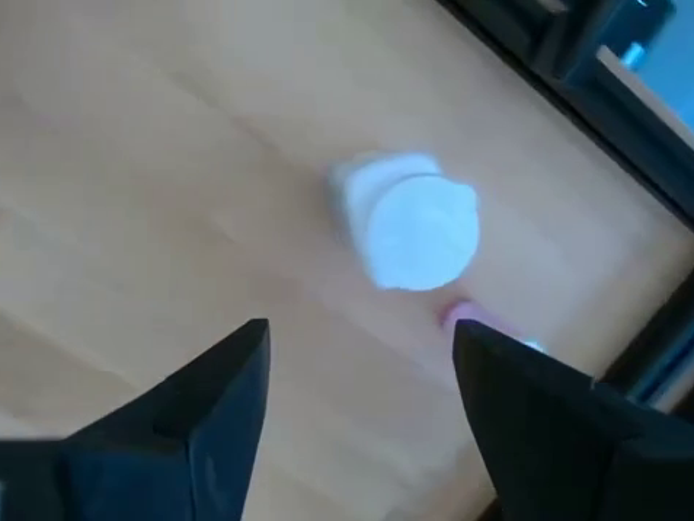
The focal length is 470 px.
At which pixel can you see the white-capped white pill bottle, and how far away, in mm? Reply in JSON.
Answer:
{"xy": [408, 230], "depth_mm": 158}

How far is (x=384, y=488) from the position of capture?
275mm

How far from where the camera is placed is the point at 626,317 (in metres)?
0.277

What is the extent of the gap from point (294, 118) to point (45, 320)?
15.7cm

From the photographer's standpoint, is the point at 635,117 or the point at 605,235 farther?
the point at 605,235

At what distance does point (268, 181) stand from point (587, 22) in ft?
0.501

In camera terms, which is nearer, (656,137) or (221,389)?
(221,389)

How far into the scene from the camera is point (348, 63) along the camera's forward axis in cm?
21.8

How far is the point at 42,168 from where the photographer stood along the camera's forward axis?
0.203m

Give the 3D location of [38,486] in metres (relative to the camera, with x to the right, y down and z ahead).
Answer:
(-0.023, 0.017, 0.033)

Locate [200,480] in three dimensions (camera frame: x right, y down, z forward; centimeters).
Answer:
(-2.0, 3.0, 6.1)

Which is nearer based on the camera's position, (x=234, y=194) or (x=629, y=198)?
(x=234, y=194)

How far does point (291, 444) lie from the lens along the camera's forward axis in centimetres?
25.8

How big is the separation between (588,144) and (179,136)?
206 millimetres

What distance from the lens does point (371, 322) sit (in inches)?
9.84

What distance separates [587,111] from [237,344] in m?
0.216

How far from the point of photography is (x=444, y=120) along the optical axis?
233 mm

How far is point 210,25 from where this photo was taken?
20.4 cm
